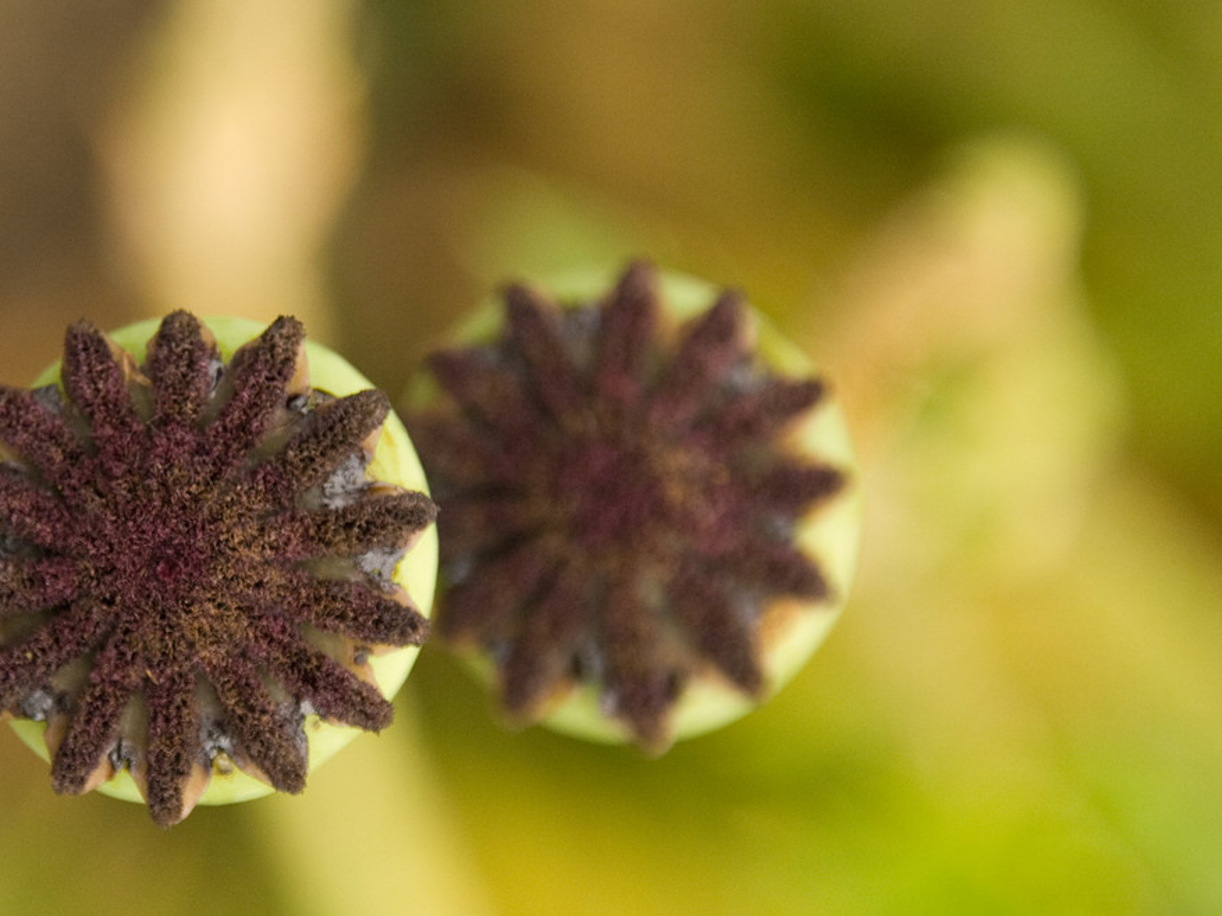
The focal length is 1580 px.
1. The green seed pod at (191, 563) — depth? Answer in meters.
The depth is 0.075 meters.
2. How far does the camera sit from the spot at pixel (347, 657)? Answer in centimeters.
It's about 7.9 centimeters away.
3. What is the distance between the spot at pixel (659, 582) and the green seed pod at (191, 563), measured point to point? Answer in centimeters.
Approximately 2.8 centimeters.
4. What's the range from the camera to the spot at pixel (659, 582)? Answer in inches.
I'd estimate 3.6 inches.
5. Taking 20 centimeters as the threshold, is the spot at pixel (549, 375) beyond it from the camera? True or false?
false
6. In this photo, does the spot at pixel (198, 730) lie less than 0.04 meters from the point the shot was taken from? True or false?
false
